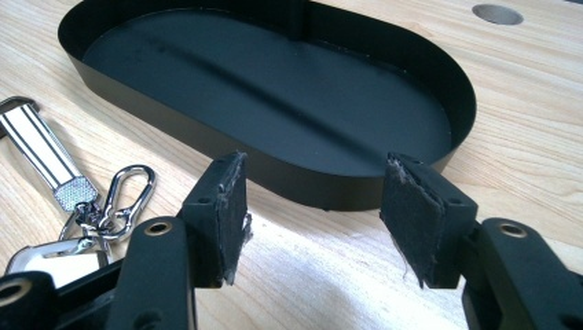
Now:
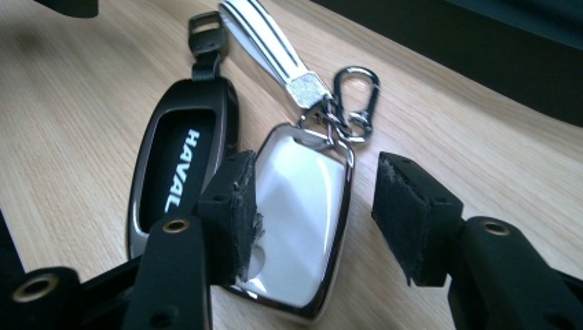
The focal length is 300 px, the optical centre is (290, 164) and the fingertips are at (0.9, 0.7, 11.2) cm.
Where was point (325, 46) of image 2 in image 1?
[118, 149]
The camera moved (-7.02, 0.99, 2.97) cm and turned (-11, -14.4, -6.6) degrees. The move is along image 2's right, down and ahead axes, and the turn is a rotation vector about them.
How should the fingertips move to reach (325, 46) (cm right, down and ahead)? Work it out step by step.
Match in image 1: (118, 149)
Lens distortion: small
With the camera's turn undone = (118, 149) rotated by (11, 14.4, 6.6) degrees = (209, 80)
Disparity in x = 209 - 325 = -116 px
Pixels from centre = 209 - 290 = -81 px
Depth = (focal length · move right - pixels from centre · move ahead) / disparity = (300 · (-7.02) - (-81) · 2.97) / (-116) = (-2106 - (-240.57)) / (-116) = -1865.43 / (-116) = 16.1 cm
Right of the camera = (x - centre x) · depth / focal length = (325 - 290) · 16.1 / 300 = 1.9 cm
Down from the camera = (y - centre y) · depth / focal length = (46 - 164) · 16.1 / 300 = -6.3 cm
Offset = (right, down, depth) - fingertips = (1.9, -6.3, 16.1) - (0.9, 0.7, 11.2) = (1.0, -7.0, 4.9) cm
Between the fingers? no
